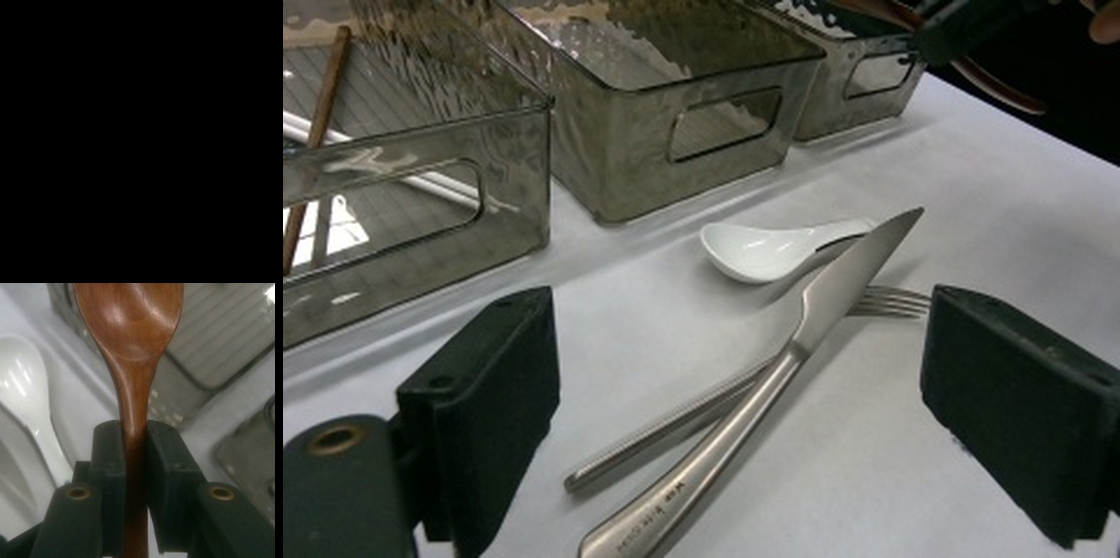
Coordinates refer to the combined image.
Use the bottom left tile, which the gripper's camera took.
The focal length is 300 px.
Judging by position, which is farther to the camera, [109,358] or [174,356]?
[174,356]

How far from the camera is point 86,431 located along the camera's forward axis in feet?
0.701

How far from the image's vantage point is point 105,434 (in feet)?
0.300

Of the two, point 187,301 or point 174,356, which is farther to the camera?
point 187,301

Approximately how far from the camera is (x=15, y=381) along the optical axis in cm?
20.6

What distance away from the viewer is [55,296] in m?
0.216

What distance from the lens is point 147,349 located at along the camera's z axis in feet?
0.289

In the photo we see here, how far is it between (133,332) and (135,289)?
12 mm

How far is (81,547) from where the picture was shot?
51 millimetres

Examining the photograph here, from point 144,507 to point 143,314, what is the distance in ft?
0.186

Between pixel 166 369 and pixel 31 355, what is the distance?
105mm

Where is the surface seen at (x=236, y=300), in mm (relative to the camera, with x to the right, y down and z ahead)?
(83, -102, 265)

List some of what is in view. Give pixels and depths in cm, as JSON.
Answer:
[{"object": "brown wooden spoon", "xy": [127, 305], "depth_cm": 8.5}]

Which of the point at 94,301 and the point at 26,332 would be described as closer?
the point at 94,301

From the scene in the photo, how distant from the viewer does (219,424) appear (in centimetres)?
22.7

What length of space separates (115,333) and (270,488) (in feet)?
0.457

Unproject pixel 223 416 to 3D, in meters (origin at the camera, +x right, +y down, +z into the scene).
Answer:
(0.062, -0.003, 0.230)

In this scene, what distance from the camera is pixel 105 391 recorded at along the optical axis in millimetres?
225
